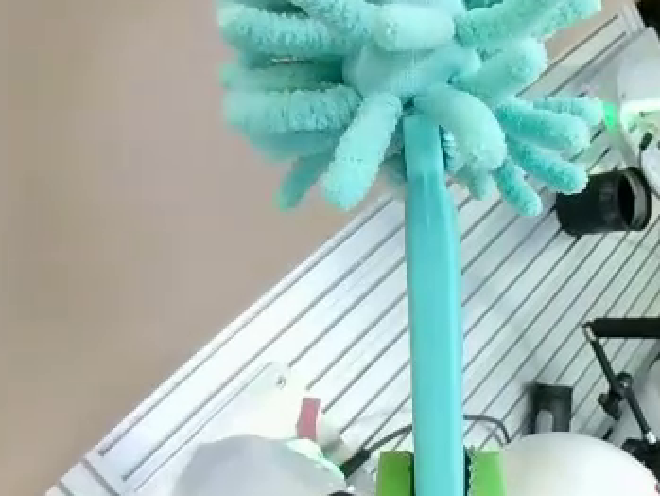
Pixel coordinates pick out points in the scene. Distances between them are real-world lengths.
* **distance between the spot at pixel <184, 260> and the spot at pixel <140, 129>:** 9 cm
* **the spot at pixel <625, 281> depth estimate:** 94 cm
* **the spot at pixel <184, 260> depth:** 46 cm
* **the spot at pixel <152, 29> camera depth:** 45 cm
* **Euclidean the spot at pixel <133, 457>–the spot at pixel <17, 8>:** 38 cm
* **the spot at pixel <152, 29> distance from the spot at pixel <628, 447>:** 76 cm
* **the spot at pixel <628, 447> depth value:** 82 cm
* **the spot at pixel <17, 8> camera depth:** 40 cm
